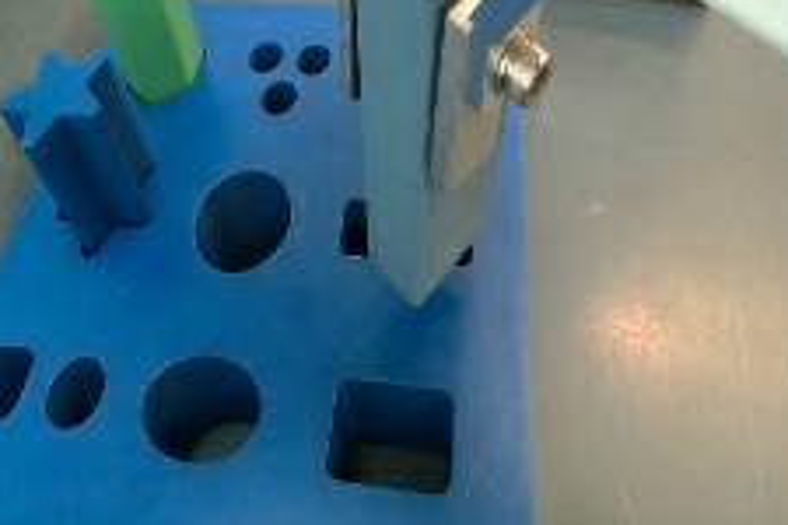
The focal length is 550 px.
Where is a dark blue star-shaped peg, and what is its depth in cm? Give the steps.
Location: (78, 127)
Opposite edges: (38, 171), (136, 116)
Apparent size = √((136 − 38)² + (171 − 116)²) = 112 px
Actual size ≈ 4.5 cm
Distance from the camera = focal length × actual size / apparent size = 550 × 4.5 / 112 = 22.1 cm
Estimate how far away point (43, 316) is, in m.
0.227
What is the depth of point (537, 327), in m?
0.265
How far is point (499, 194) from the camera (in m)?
0.241
